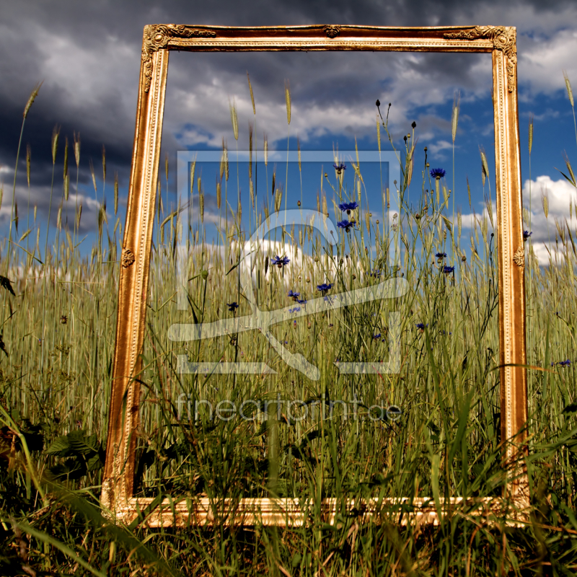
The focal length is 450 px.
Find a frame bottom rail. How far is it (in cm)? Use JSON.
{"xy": [318, 508], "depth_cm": 62.6}
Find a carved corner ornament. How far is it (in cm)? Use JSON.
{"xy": [162, 40], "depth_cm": 80.6}
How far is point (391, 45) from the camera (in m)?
0.81
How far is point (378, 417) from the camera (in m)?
0.78
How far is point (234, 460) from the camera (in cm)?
68.7
